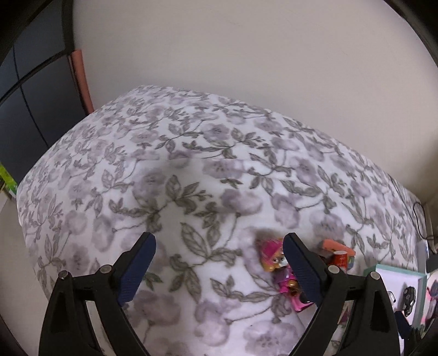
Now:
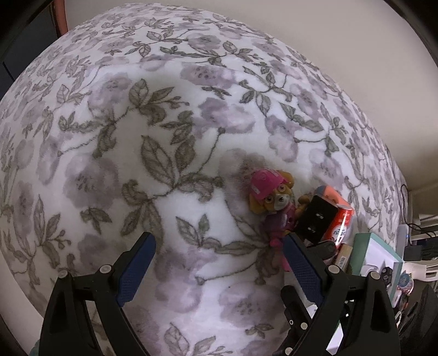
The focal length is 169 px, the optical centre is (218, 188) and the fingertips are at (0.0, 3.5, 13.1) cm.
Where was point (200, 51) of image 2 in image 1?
[214, 143]
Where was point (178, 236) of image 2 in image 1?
[212, 291]
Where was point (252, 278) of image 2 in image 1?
[269, 318]
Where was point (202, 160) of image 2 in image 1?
[226, 238]
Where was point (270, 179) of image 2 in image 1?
[275, 246]
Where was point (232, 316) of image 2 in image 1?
[254, 348]
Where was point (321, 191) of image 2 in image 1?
[320, 245]
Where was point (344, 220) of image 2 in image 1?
[341, 262]
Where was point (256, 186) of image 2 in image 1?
[265, 252]
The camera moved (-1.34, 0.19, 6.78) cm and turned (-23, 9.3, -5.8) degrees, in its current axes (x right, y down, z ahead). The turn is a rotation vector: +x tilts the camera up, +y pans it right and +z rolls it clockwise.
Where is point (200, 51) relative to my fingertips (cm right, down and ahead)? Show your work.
In image 1: (214, 143)
Lens distortion: too large to triangulate
Estimated depth ~ 20.0 cm
Right of the camera ~ -2.8 cm
Down from the camera ~ -21.7 cm
Offset = (right, down, depth) - fingertips = (-2.8, -21.7, 20.0) - (0.0, 3.5, 13.1) = (-2.8, -25.2, 6.9) cm
Between the fingers? no
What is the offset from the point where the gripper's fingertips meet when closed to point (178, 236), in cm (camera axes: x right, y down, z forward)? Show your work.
In image 1: (212, 291)
Lens distortion: too large to triangulate
Estimated depth ~ 13.9 cm
Right of the camera ~ -3.5 cm
Down from the camera ~ 4.2 cm
Offset = (right, down, depth) - fingertips = (-3.5, 4.2, 13.9) - (0.0, 3.5, 13.1) = (-3.5, 0.7, 0.8) cm
Between the fingers? maybe
